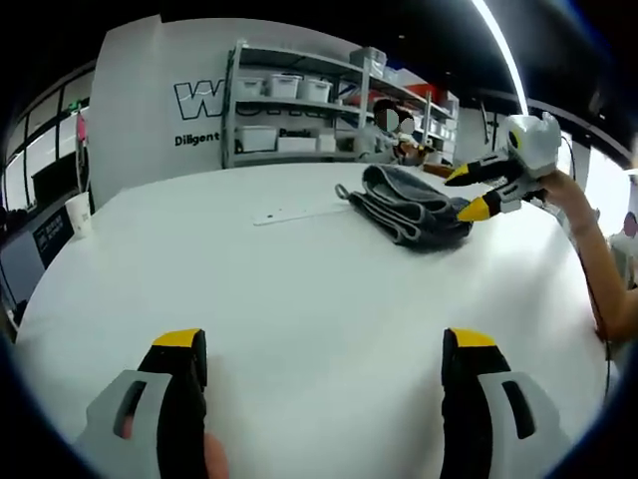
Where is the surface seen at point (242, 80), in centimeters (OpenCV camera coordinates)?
(-76.7, -151.7, 149.4)

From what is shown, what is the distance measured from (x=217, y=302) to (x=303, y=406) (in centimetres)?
11.5

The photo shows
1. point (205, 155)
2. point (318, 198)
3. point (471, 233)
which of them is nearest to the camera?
point (471, 233)

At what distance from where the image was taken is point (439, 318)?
0.530ft

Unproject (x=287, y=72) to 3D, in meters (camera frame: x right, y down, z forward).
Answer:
(-0.439, -2.066, 1.998)

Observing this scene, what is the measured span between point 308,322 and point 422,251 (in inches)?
7.59

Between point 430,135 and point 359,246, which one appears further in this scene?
point 430,135

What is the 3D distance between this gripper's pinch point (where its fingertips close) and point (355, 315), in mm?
53

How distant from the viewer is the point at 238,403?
9.1cm

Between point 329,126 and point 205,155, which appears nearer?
point 205,155

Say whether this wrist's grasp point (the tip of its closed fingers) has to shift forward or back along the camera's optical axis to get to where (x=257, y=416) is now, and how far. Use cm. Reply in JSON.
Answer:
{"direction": "back", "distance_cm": 3.9}

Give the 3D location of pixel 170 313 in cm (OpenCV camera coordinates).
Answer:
(-13.3, 6.5, 14.2)

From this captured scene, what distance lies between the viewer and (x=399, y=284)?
0.205 meters

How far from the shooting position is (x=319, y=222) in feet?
1.102

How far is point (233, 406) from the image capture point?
0.088 meters

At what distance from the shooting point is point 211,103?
1.766 m

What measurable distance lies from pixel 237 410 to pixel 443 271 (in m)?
0.251

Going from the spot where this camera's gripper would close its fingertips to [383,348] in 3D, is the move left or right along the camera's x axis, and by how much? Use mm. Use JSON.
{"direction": "right", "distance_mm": 47}

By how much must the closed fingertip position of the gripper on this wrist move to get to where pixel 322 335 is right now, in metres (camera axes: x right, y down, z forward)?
(0.002, 0.021, 0.023)

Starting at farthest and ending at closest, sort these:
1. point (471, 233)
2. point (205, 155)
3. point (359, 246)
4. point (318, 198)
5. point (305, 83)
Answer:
point (205, 155) → point (305, 83) → point (318, 198) → point (471, 233) → point (359, 246)

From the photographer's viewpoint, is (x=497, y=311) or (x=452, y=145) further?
(x=452, y=145)

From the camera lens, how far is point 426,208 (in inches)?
10.61

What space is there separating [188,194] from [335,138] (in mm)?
2510

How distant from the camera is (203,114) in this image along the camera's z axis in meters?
1.780

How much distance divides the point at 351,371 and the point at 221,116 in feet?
8.523

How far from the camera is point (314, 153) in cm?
225.3
